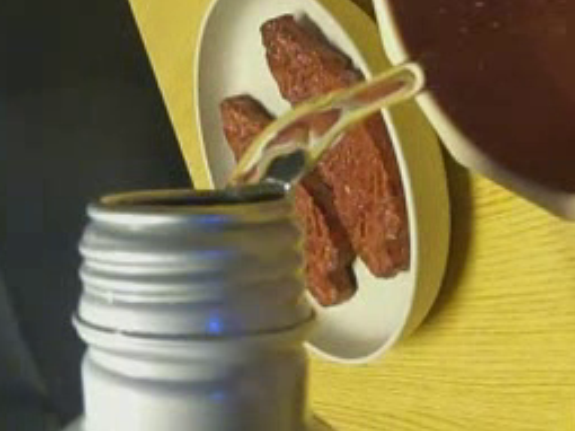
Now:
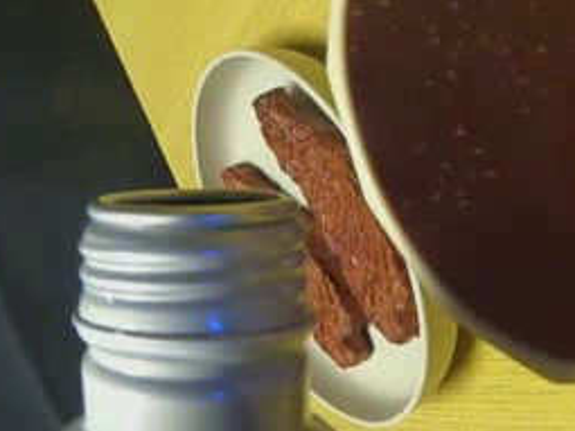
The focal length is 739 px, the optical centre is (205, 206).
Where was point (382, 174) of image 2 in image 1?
[401, 30]
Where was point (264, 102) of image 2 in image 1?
[272, 28]
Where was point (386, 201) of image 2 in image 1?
[405, 53]
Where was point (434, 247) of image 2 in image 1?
[449, 99]
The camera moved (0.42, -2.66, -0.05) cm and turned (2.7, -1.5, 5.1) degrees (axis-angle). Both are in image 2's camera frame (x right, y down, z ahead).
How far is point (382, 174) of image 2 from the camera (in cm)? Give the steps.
In image 1: (401, 30)
Lens distortion: too large to triangulate
Estimated depth ≈ 12.2 cm
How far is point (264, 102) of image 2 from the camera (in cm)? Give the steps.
In image 1: (272, 28)
Lens distortion: too large to triangulate
Estimated depth ≈ 33.3 cm
